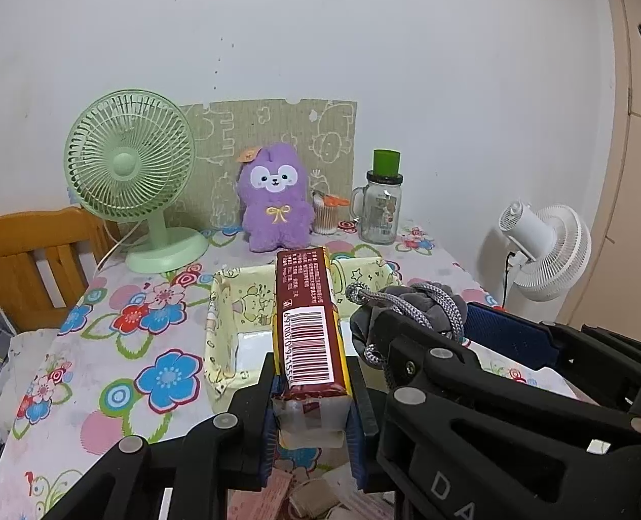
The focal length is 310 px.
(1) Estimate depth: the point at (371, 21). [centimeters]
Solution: roughly 53.0 cm
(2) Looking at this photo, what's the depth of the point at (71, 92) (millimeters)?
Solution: roughly 443 mm
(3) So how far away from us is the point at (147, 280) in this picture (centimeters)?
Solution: roughly 48.2 cm
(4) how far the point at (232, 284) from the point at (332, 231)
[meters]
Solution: roughly 0.369 m
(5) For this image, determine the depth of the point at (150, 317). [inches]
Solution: roughly 15.6 in
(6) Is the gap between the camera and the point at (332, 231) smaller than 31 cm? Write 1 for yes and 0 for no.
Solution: 0
